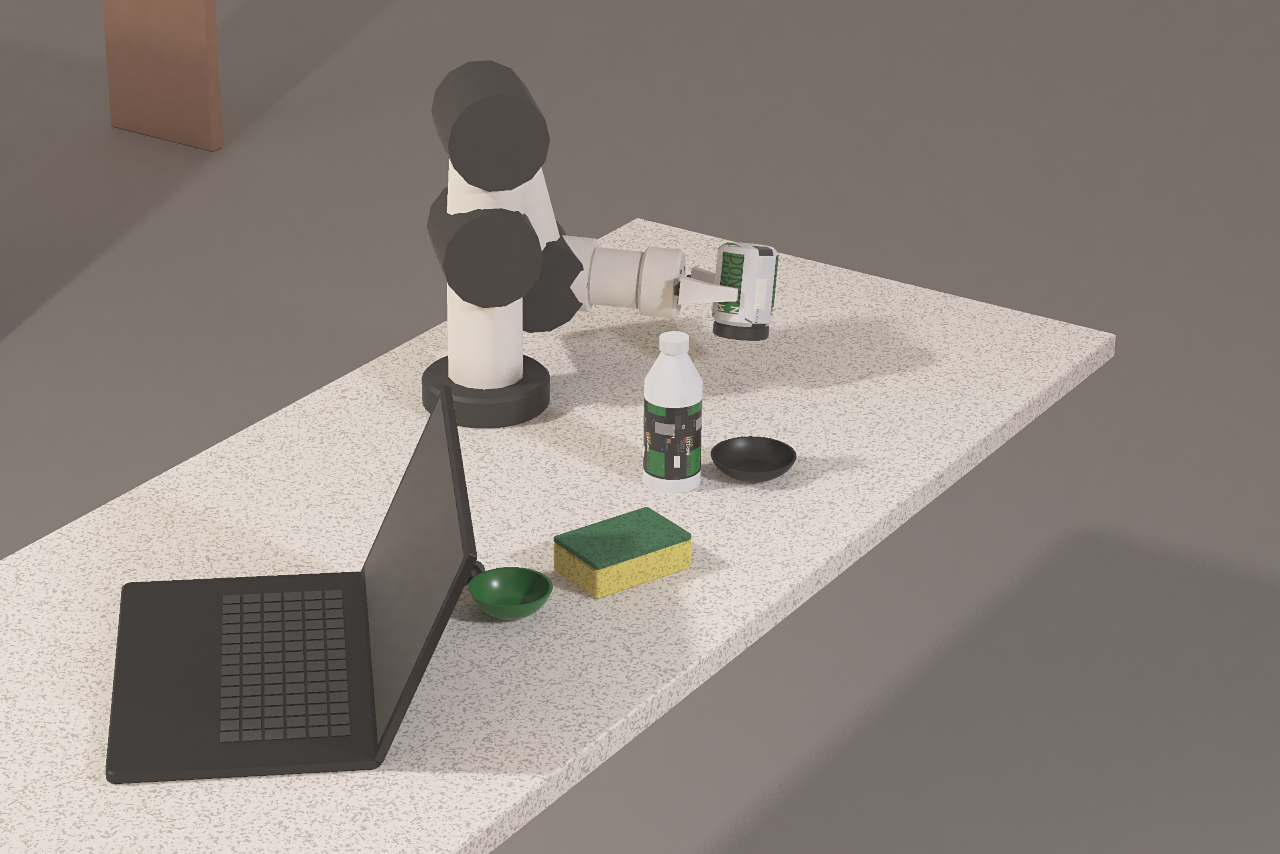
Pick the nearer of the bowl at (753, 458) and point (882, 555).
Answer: the bowl at (753, 458)
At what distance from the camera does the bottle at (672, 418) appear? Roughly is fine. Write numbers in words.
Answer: nine feet
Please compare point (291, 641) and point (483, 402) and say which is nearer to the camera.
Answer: point (291, 641)
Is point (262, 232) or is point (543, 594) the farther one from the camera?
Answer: point (262, 232)
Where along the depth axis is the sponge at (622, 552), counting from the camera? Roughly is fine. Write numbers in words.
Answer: nine feet
